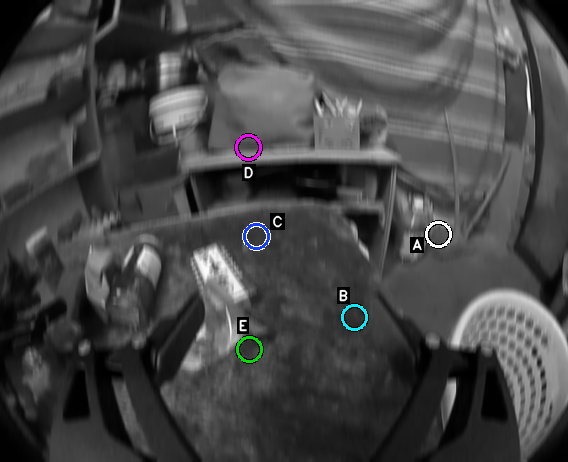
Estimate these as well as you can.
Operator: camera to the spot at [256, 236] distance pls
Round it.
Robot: 35 cm
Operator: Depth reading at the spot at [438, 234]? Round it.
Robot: 108 cm
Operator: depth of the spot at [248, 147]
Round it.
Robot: 81 cm
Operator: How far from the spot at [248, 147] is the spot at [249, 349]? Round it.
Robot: 78 cm
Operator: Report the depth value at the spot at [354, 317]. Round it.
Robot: 20 cm
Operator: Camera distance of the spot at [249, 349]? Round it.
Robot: 18 cm
